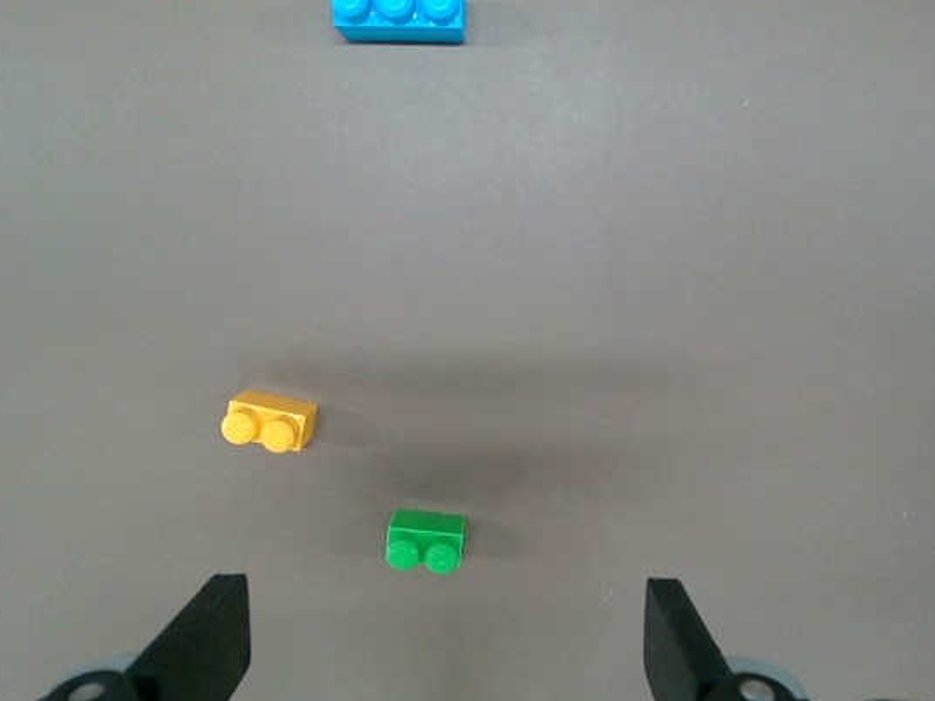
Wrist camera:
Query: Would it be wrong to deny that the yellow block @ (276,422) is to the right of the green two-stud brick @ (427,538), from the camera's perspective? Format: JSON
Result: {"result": "no"}
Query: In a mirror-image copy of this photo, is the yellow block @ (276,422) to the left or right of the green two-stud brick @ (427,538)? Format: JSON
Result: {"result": "right"}
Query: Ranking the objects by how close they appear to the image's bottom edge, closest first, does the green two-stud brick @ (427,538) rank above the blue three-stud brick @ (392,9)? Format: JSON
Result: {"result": "yes"}
